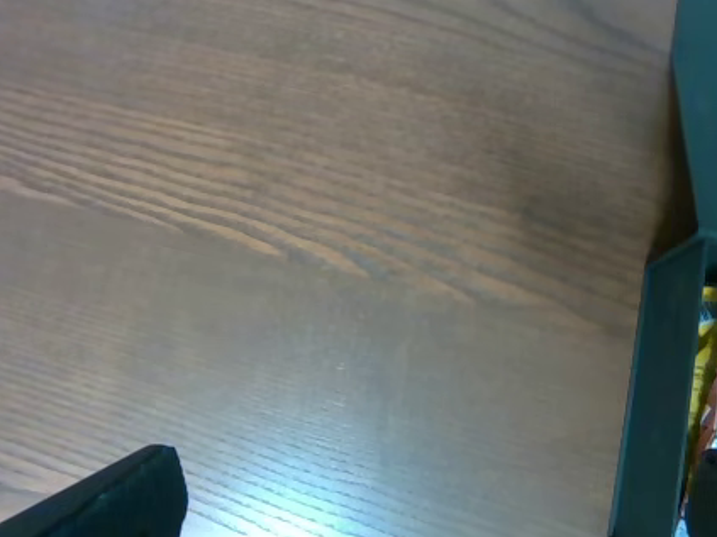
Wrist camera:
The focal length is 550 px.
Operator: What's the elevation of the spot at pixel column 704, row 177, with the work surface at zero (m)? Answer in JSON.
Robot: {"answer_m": 0.064}
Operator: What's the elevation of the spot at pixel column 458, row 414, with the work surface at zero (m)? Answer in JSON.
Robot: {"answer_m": 0.000}
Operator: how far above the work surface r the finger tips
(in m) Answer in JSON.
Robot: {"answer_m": 0.272}
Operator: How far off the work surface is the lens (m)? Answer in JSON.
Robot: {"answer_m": 0.372}
